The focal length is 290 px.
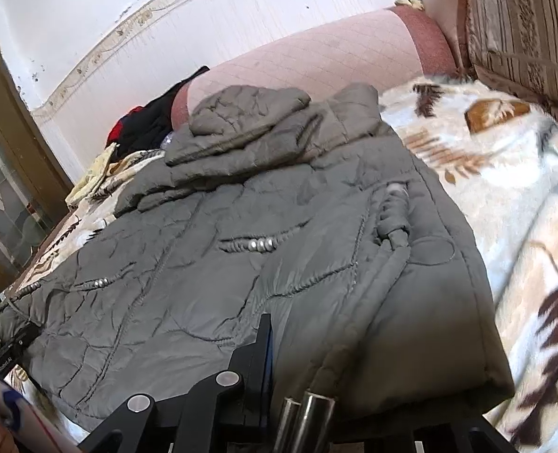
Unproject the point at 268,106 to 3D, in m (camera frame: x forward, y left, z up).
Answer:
(0.443, 0.018, 0.196)

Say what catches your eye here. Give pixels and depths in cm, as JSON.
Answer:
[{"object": "jacket", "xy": [249, 252], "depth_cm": 24.1}]

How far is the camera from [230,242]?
0.879ft

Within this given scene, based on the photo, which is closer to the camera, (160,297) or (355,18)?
(160,297)

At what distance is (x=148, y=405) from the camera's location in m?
0.063

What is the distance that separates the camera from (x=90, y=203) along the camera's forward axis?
0.805 meters

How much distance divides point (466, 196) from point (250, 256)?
20.1 cm

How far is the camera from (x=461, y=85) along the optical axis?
45.1 cm

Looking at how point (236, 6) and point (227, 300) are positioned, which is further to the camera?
point (236, 6)

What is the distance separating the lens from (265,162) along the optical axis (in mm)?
352

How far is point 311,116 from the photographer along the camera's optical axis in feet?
1.257

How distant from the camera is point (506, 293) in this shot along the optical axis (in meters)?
0.124

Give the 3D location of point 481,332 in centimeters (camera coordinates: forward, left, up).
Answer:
(6.2, -5.7, -2.9)

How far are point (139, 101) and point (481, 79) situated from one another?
46.45 inches

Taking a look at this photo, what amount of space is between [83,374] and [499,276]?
33.6 centimetres

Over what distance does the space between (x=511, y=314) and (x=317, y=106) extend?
412 mm

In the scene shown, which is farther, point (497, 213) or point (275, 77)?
point (275, 77)

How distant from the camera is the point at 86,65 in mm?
931
